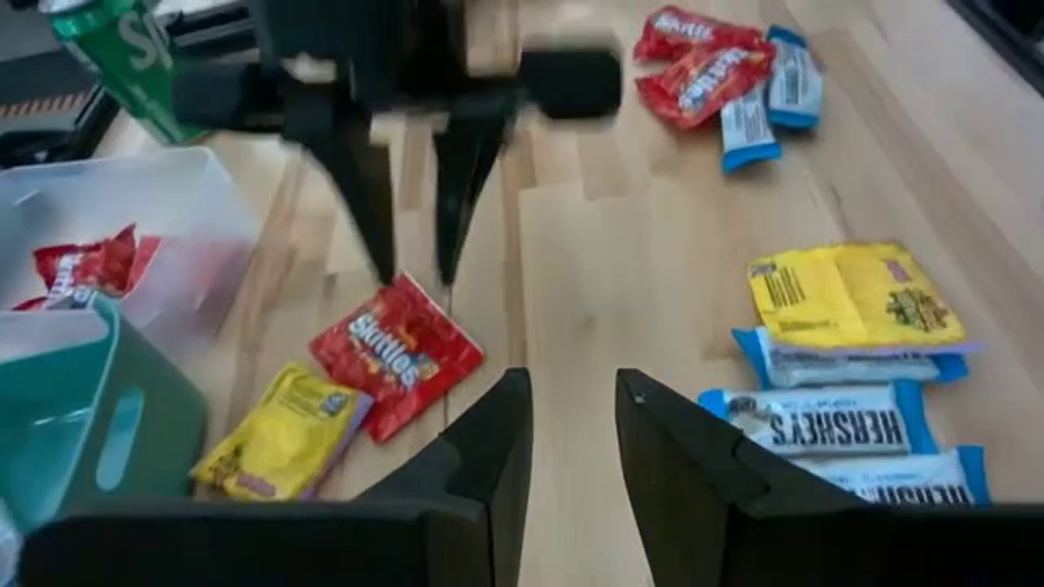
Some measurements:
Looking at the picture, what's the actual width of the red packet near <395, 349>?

6.3 cm

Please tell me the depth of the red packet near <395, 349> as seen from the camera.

29.3 cm

